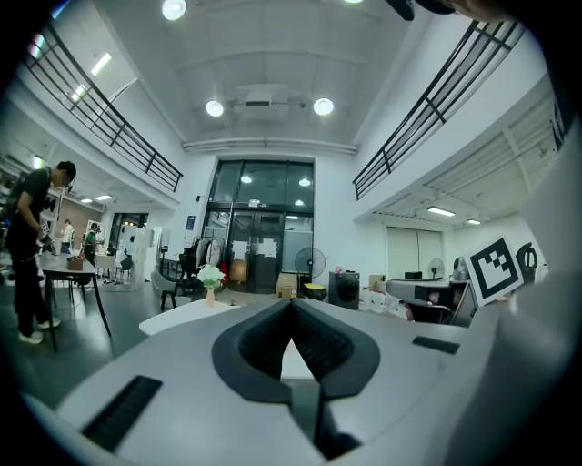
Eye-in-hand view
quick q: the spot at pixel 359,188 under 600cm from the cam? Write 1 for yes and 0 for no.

1

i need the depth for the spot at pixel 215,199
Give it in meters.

4.655

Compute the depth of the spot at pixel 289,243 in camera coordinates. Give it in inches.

170.1

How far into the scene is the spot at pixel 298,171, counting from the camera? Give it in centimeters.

494.2

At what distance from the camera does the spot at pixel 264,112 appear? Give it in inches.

140.8

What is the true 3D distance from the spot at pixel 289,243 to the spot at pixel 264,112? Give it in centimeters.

430.2

